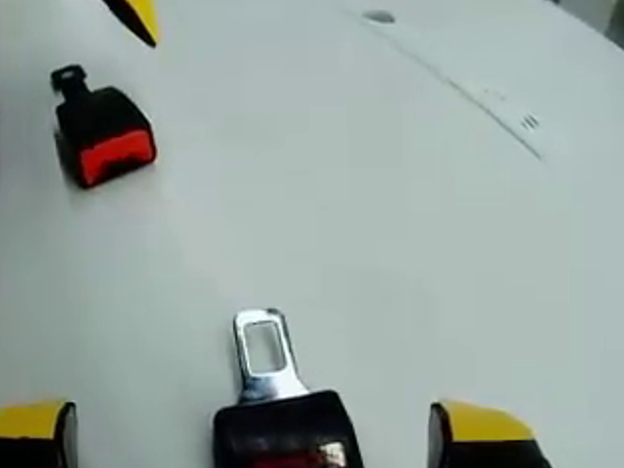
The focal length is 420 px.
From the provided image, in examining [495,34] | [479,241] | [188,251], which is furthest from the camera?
[495,34]

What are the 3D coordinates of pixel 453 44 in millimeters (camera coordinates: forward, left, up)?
(427, -169, 209)

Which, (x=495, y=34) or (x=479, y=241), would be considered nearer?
(x=479, y=241)

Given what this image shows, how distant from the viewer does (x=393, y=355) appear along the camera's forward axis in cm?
19.5

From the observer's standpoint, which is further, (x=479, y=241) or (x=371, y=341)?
(x=479, y=241)

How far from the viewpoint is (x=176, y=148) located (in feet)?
0.870

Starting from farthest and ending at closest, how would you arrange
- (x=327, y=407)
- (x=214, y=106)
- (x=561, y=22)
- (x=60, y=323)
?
(x=561, y=22), (x=214, y=106), (x=60, y=323), (x=327, y=407)

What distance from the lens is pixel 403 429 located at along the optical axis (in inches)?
6.75

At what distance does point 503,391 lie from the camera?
19.0cm

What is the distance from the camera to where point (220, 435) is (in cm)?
13.5

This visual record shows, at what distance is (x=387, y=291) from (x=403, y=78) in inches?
9.56

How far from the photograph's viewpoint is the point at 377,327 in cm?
20.3

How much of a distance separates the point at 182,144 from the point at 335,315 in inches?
6.07

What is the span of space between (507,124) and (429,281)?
21.1cm

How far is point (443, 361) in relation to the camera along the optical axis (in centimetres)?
19.7

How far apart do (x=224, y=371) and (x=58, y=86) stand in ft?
0.883

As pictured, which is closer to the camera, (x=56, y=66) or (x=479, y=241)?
(x=479, y=241)

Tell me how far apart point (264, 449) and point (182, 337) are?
0.072 m

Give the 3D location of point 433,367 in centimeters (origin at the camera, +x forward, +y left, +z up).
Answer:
(19.4, -6.1, -6.4)

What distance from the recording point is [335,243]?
0.768 ft

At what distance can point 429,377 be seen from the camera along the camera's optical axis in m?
0.190

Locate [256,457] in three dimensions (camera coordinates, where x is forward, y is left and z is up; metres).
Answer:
(0.129, 0.016, -0.076)

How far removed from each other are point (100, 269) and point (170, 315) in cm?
4.7
